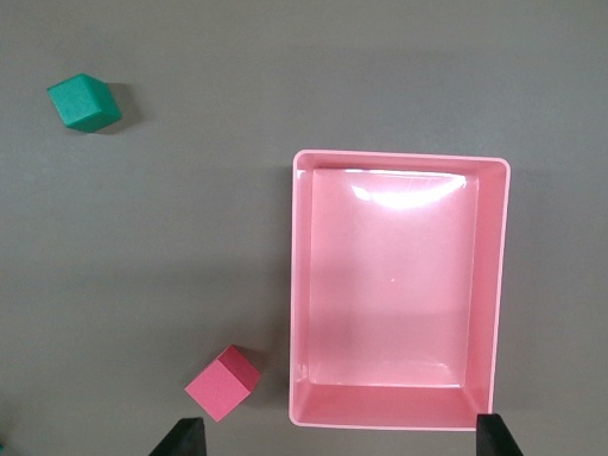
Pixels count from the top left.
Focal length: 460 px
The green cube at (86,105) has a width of 6.4 cm.
